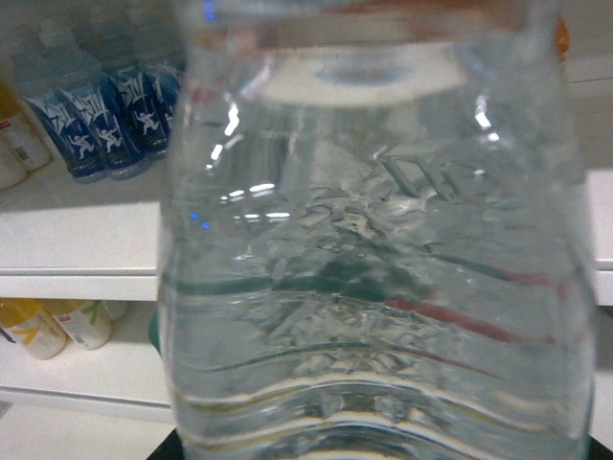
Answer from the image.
the surface at <24, 183> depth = 27.2 inches
distance between the surface at <24, 183> and the surface at <49, 82> = 9.8 inches
the surface at <49, 82> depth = 21.1 inches
closest to lens, the surface at <109, 358> or the surface at <113, 177> = the surface at <113, 177>
depth reading for the surface at <116, 86> = 22.2 inches
camera depth of the surface at <45, 365> = 28.8 inches
the surface at <18, 124> depth value = 27.6 inches
